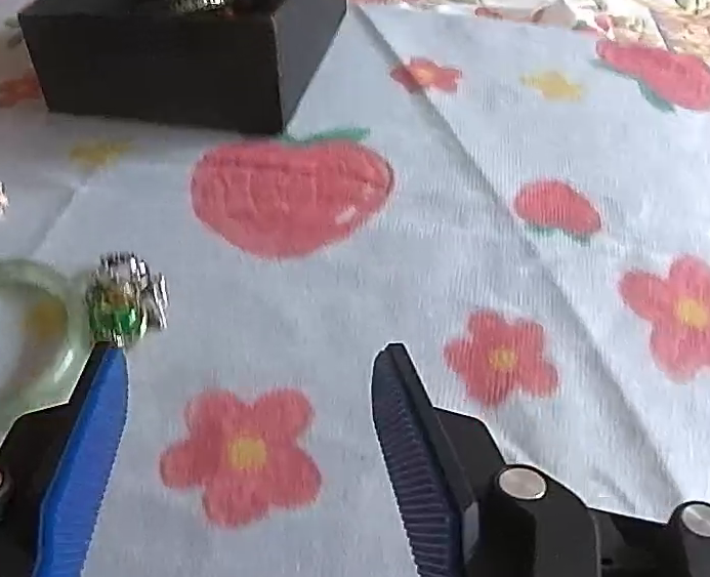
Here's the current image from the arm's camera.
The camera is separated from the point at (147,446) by 0.166 metres.
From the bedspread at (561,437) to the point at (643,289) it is 0.068 metres.
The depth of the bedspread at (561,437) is 0.170 metres.
